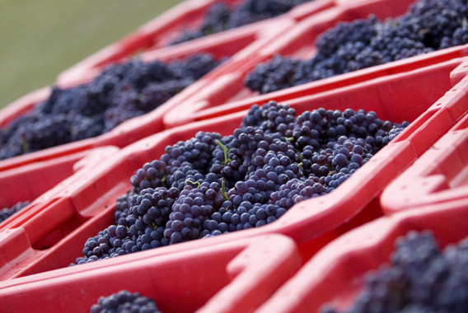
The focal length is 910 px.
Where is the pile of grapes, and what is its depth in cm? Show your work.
Position in the image: (240, 178)
Edges: (72, 264), (408, 123)
Size in pixels = sqrt((408 - 72)**2 + (264 - 123)**2) = 364 px
Actual size ~ 46.0 cm
Depth = focal length * actual size / size in pixels = 910 * 46.0 / 364 = 115.0 cm
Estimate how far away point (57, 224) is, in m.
1.253
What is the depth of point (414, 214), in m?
0.866
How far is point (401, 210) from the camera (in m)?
0.883
